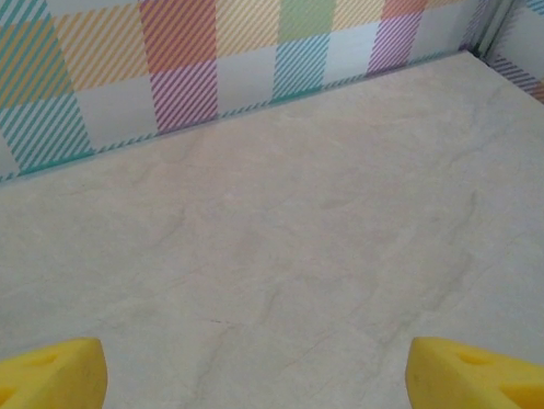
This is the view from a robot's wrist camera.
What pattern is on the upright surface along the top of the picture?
It has a colourful check pattern made of squares, many filled with diagonal stripes.
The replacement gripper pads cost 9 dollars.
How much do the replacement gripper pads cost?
9 dollars
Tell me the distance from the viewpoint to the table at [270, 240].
18.2 inches
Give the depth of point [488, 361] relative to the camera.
3.1 inches
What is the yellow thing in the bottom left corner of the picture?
A gripper finger
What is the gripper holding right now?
Nothing
